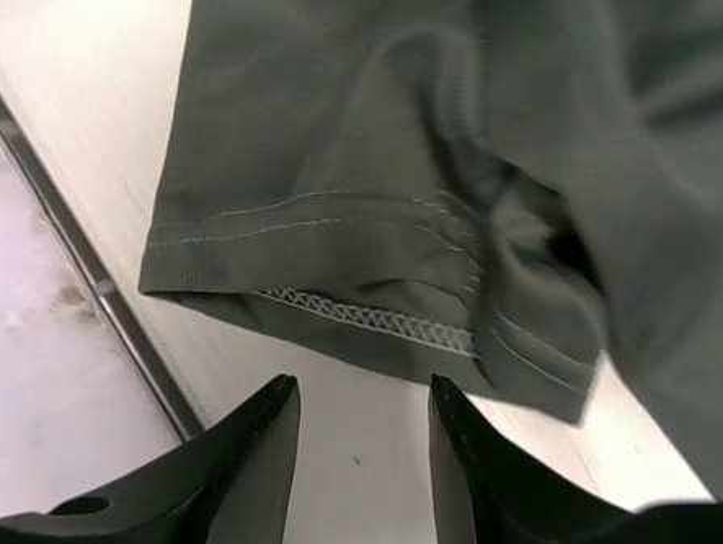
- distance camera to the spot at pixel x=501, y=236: 15 cm
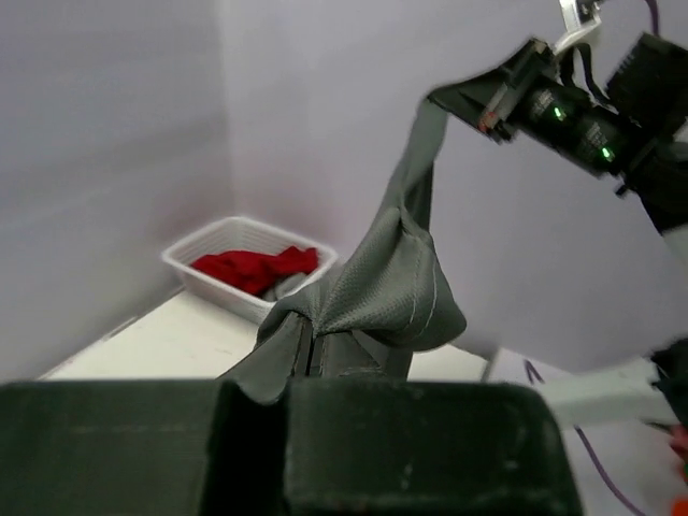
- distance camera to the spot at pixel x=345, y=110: 86 cm
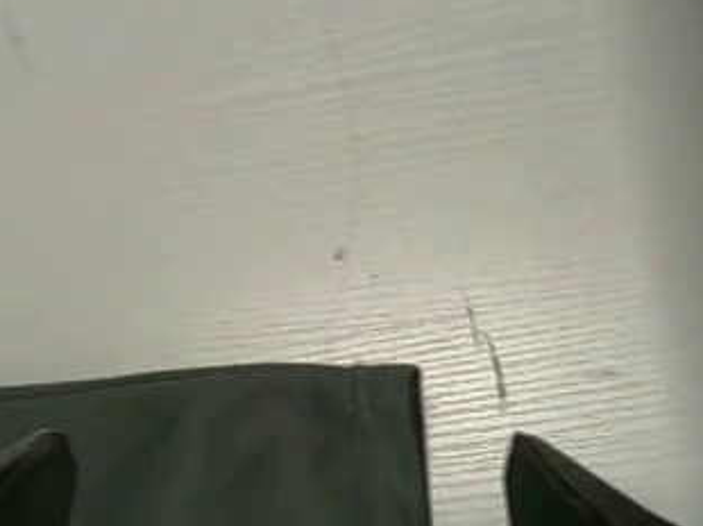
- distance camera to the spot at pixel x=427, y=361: 30 cm
